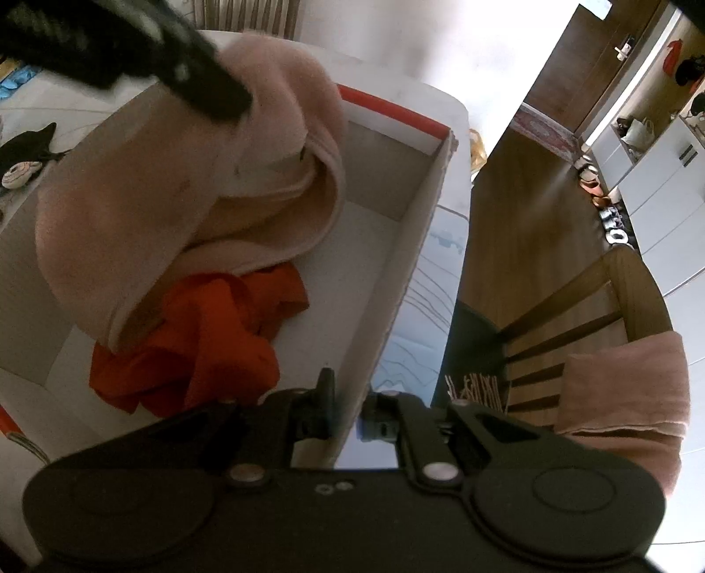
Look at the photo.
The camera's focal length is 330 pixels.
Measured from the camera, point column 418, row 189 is 23.4 centimetres away.
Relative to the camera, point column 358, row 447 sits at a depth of 19.7 centimetres.
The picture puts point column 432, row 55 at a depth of 89.5 centimetres.
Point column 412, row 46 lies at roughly 88.4 centimetres from the camera.
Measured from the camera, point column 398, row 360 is 23.1 centimetres away.
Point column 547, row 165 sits 177.3 centimetres from the camera.
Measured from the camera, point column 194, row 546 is 3.4 centimetres away.
